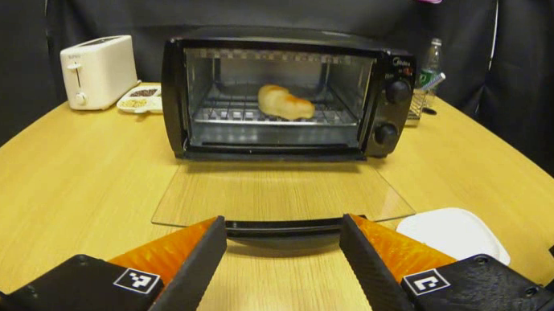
1. Does this frame include the white plate? Return JSON.
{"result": true}
2. Give the pixel coordinates of a black electric oven. Return JSON.
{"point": [388, 97]}
3. Point to a small dish. Return JSON.
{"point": [141, 97]}
4. Who's closer to the camera, pixel (127, 161) or pixel (158, 207)? Return JSON.
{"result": "pixel (158, 207)"}
5. At which pixel can you see the bottle, and how far away, in cm? Return JSON.
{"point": [430, 62], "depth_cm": 54}
6. camera to pixel (363, 165) distance pls
I need it in cm. No need to be exact. Return JSON.
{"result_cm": 37}
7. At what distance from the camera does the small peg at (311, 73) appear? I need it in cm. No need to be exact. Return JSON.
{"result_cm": null}
